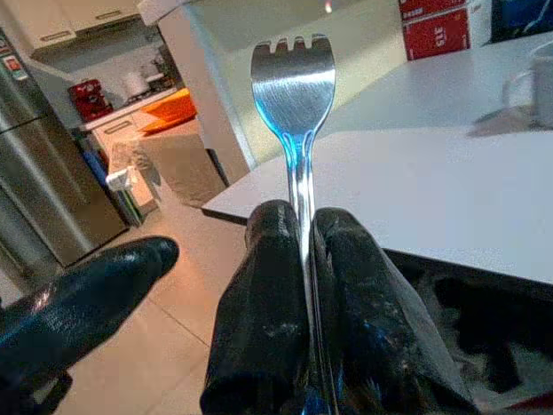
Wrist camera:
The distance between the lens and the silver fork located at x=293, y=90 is 11 centimetres.
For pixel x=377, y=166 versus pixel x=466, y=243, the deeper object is pixel x=377, y=166.
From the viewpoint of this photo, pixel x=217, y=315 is 6 centimetres away.
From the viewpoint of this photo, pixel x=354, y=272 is 7 centimetres away.
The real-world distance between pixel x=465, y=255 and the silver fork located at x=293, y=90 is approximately 21 centimetres.
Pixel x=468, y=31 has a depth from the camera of 73 centimetres.
